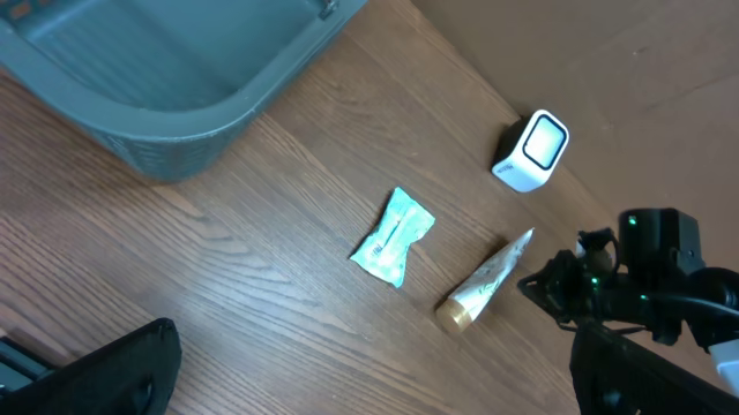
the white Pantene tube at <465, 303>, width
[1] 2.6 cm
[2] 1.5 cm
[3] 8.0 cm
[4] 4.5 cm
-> [4] 4.5 cm
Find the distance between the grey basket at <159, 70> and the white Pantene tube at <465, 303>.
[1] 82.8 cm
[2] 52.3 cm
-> [2] 52.3 cm
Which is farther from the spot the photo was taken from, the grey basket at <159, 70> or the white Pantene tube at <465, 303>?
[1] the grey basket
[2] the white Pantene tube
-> [2] the white Pantene tube
